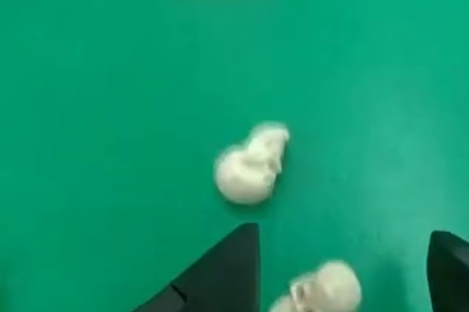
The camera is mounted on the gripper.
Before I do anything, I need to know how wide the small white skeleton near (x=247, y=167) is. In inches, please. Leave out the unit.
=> 0.6
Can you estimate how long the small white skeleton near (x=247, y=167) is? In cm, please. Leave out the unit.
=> 2.5
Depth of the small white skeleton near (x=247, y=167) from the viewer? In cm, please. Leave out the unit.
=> 13.6
